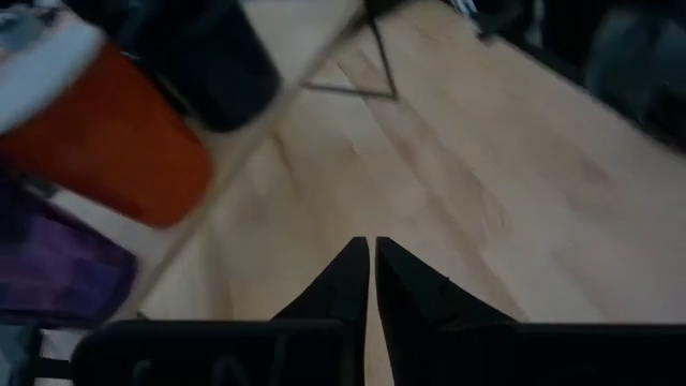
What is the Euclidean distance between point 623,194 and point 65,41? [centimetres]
approx. 42.9 cm
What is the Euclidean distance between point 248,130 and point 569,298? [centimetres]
approx. 29.7 cm
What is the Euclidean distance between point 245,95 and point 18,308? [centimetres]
approx. 20.0 cm
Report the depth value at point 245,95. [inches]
approx. 11.3 in
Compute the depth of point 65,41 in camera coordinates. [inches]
approx. 7.9 in
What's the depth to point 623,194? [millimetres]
approx. 301 mm
